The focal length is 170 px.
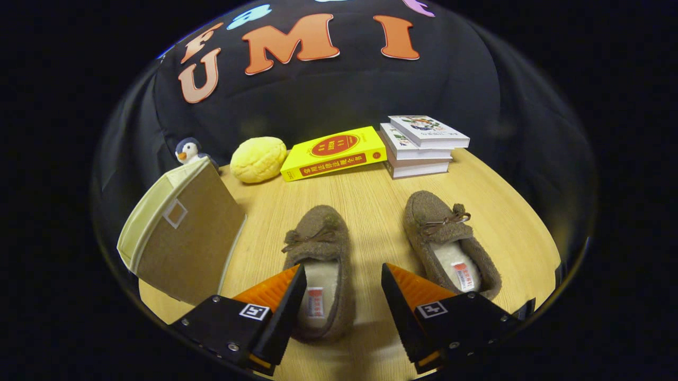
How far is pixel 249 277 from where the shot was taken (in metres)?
0.228

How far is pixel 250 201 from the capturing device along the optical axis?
39.3cm

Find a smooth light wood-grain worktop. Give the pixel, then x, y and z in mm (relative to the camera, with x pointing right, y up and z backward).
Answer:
[365,196], at (44, 3, -363)

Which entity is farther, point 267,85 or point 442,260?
point 267,85

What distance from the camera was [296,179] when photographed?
1.424 feet

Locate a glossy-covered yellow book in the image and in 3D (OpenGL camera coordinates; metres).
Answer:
(334,152), at (-0.025, 0.127, -0.417)

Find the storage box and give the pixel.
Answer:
[180, 233]

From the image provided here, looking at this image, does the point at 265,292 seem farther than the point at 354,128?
No

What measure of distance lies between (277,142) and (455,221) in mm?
467

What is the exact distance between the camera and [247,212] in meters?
0.361

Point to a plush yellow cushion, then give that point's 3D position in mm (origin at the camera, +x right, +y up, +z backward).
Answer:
[258, 159], at (-218, 112, -395)

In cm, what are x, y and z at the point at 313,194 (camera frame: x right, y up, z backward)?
(-7.0, 0.7, -38.8)

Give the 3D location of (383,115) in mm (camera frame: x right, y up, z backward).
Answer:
(155, 373, -604)

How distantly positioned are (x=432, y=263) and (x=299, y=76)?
71.5 cm

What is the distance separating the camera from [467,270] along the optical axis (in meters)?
0.152

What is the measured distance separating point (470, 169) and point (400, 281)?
45.6cm

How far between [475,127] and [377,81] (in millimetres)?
518

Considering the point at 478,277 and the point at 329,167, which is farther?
the point at 329,167

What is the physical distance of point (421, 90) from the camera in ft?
1.728

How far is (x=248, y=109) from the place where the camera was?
1.769ft

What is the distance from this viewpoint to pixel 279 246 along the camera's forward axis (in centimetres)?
27.9
